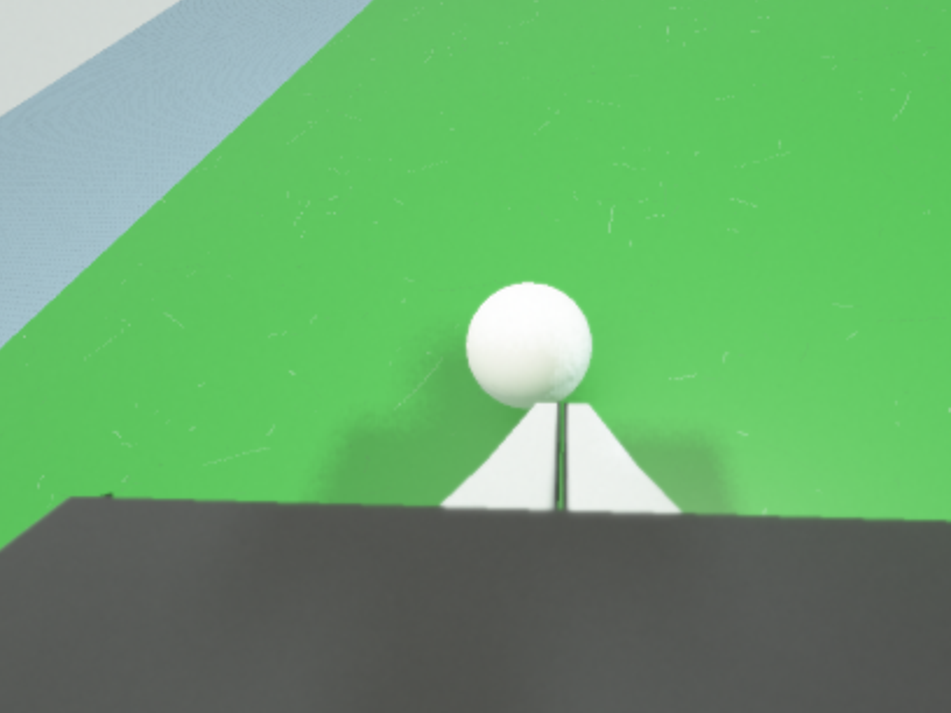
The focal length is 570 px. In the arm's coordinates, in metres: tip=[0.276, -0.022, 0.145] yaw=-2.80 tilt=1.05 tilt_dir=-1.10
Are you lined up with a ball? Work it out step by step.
Ball: pixel (530, 346)
Spot straight below the gripper: (599, 521)
Offset right in the picture ≈ -0.013 m
Offset up in the picture ≈ 0.038 m
Picture right, in the arm's axes = (cos(yaw), sin(yaw)) = (cos(-2.80), sin(-2.80)) = (-0.942, -0.335)
Picture up, in the arm's axes = (-sin(yaw), cos(yaw)) = (0.335, -0.942)
Move = offset right * picture right + offset up * picture up = -0.013 * (-0.942, -0.335) + 0.038 * (0.335, -0.942) = (0.025, -0.031) m
Target = tip + move = (0.276, -0.022) + (0.025, -0.031) = (0.301, -0.053) m
Distance to move = sqrt(0.025^2 + (-0.031)^2) = 0.040 m
Lined up (within 0.02 m)? 0.040 >= 0.02, so no
